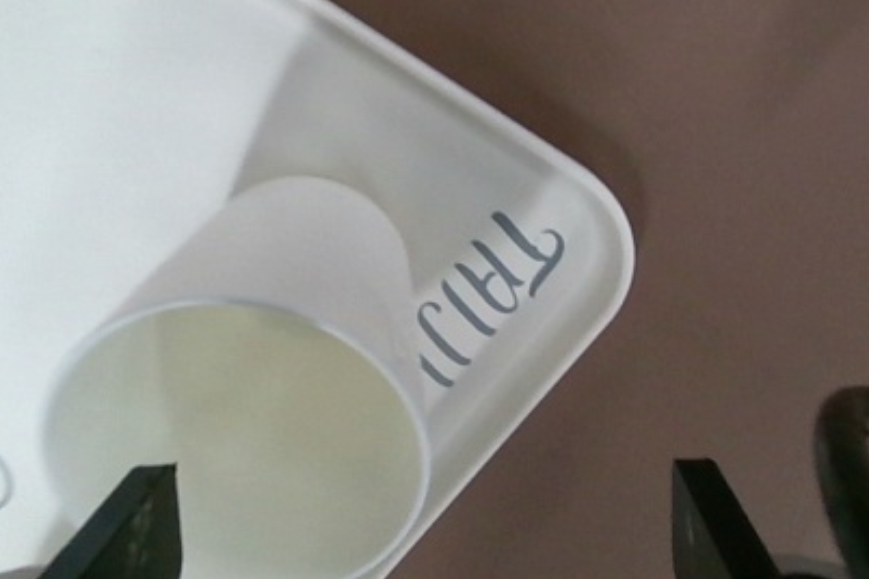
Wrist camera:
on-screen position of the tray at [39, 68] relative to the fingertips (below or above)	above
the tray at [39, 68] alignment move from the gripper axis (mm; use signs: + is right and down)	[-106, -80]
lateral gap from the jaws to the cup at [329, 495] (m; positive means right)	-0.02
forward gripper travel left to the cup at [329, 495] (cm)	2
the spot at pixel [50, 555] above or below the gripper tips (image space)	below
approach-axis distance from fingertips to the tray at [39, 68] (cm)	7
